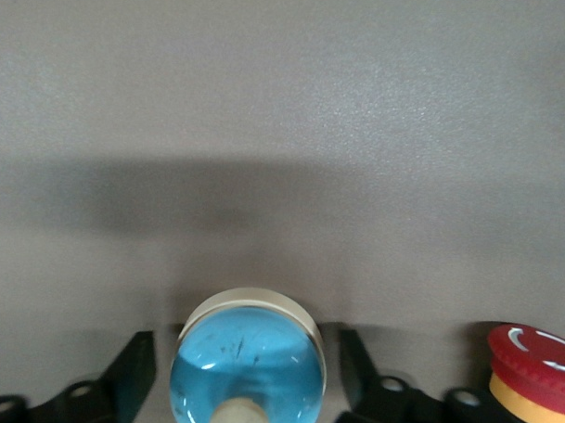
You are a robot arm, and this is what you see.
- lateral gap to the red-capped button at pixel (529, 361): right: 9.7 cm
